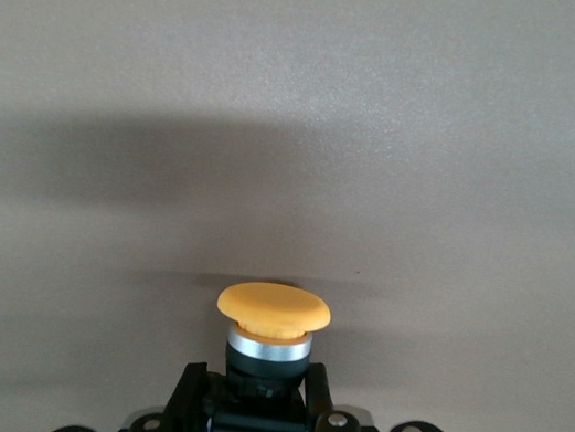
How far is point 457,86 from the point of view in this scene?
156 mm

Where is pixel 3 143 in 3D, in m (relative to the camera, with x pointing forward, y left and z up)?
(0.147, 0.099, 0.025)

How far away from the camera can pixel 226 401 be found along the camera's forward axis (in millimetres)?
141

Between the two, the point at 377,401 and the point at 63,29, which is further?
the point at 377,401

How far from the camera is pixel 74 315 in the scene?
0.161m

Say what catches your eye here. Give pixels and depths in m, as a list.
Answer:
- button (273, 309): 0.140 m

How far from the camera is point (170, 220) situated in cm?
15.7

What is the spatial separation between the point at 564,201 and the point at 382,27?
98 millimetres

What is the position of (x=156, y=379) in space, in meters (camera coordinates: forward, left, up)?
(0.168, 0.053, -0.066)

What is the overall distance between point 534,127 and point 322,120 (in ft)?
0.264

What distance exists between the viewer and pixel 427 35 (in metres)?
0.152

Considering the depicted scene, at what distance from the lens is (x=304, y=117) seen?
0.154m

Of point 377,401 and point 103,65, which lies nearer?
point 103,65

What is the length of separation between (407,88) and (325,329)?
0.097m

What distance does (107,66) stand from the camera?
0.478 ft

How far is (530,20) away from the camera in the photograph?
0.154 metres

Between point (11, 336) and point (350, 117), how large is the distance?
153mm
